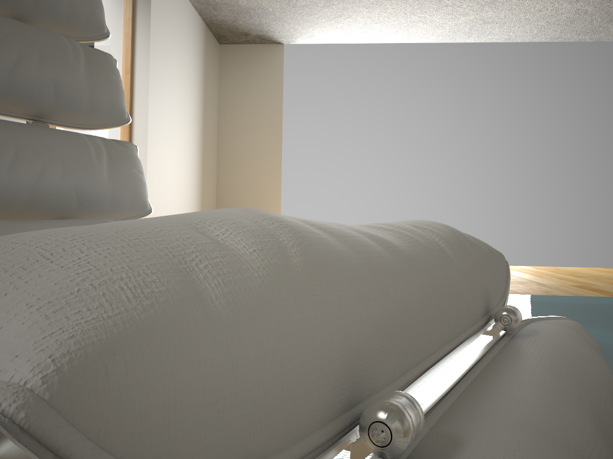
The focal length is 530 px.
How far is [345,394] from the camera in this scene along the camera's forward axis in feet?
0.68

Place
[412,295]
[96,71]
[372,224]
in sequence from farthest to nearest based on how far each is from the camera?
[96,71], [372,224], [412,295]

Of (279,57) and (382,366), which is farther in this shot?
(279,57)

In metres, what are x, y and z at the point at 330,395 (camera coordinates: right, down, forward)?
(0.01, 0.07, 0.19)

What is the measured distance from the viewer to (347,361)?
0.69 ft

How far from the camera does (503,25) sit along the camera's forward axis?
17.5ft

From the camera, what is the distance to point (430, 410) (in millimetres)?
259

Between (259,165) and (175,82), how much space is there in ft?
5.50

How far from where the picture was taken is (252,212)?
23 centimetres

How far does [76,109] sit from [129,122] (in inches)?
4.0

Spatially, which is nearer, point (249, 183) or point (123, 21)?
point (123, 21)

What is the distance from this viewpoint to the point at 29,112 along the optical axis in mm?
746

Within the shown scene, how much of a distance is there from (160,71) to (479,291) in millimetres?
4112

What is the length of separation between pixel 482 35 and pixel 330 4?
180 cm

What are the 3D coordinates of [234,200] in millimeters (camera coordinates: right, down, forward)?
(-808, -148, 5995)

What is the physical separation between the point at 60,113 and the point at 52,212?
6.6 inches

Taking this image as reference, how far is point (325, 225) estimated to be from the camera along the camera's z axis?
0.89ft

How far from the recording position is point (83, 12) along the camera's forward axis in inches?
33.2

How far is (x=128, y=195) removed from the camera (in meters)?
0.78

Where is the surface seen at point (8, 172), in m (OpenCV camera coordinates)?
(-0.35, -0.05, 0.62)

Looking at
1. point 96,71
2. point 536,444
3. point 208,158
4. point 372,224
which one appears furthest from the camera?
point 208,158

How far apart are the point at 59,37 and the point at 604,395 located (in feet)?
2.54
